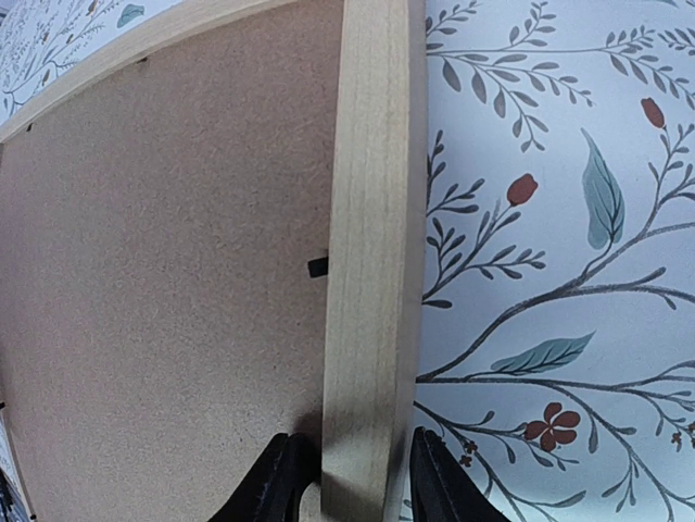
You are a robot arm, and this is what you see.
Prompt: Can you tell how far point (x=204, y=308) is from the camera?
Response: I'd say 0.109 metres.

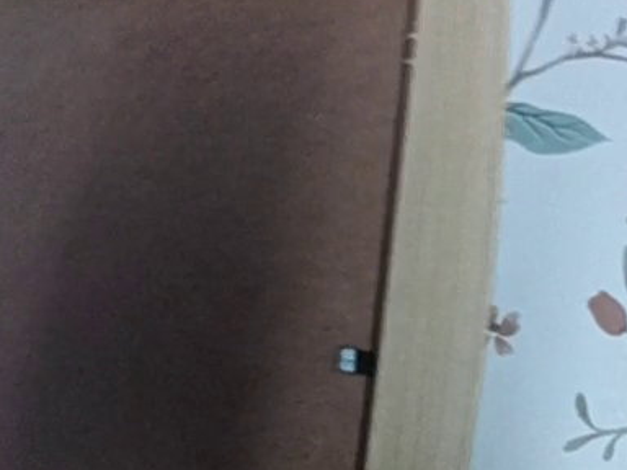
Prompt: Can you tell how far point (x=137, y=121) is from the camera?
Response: I'd say 0.113 metres.

